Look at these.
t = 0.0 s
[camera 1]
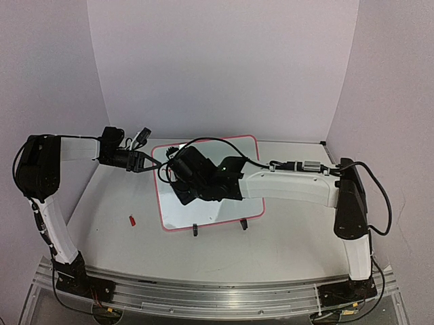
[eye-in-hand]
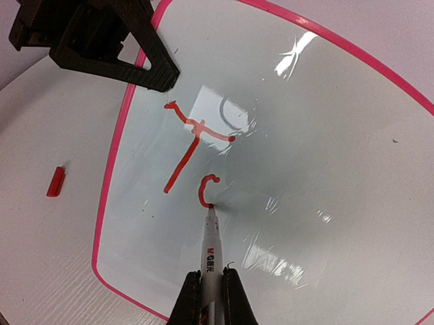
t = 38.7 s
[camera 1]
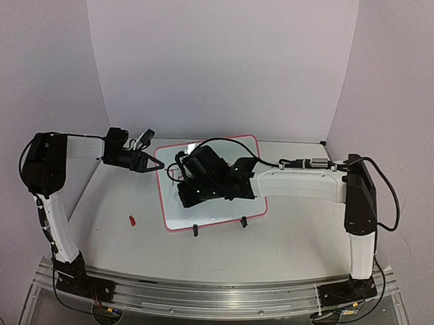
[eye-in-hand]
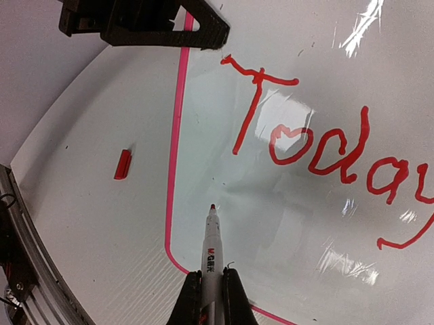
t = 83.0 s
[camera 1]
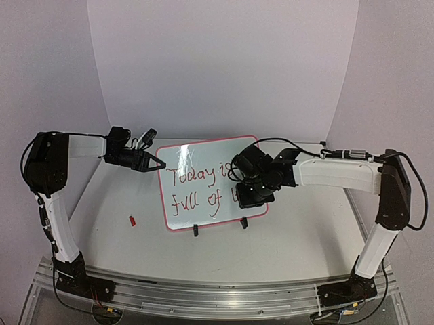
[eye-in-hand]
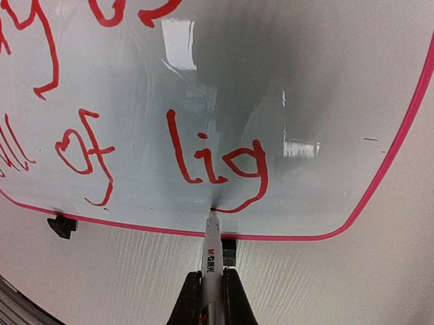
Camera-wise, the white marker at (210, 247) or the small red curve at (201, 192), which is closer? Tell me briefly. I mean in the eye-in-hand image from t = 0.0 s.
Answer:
The white marker sits closer.
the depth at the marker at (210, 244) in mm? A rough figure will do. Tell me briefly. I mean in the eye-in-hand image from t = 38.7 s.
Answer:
I'd say 108 millimetres.
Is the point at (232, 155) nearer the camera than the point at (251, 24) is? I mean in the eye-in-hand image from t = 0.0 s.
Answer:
No.
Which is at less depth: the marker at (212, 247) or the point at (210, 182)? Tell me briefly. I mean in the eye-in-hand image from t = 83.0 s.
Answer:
The marker at (212, 247) is nearer the lens.
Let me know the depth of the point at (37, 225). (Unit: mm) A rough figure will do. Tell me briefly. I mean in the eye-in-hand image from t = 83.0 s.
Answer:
221 millimetres.
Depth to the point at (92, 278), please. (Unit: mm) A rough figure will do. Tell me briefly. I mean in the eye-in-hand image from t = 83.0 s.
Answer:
That's 213 millimetres.
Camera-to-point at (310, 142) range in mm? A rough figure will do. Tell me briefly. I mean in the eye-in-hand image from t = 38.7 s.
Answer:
Estimated at 121 millimetres.
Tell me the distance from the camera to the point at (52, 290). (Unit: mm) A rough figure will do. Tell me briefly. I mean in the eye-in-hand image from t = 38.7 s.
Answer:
Looks like 256 millimetres.
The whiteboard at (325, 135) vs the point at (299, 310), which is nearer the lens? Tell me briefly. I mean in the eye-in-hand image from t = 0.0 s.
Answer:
The whiteboard at (325, 135) is closer.
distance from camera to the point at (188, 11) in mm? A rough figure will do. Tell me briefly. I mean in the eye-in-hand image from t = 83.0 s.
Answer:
Roughly 71 millimetres.
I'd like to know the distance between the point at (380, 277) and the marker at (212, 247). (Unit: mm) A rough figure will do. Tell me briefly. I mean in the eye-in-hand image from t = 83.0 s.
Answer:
Just about 211 millimetres.
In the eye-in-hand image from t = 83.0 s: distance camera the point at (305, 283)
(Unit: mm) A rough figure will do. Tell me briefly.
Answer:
About 192 millimetres from the camera.
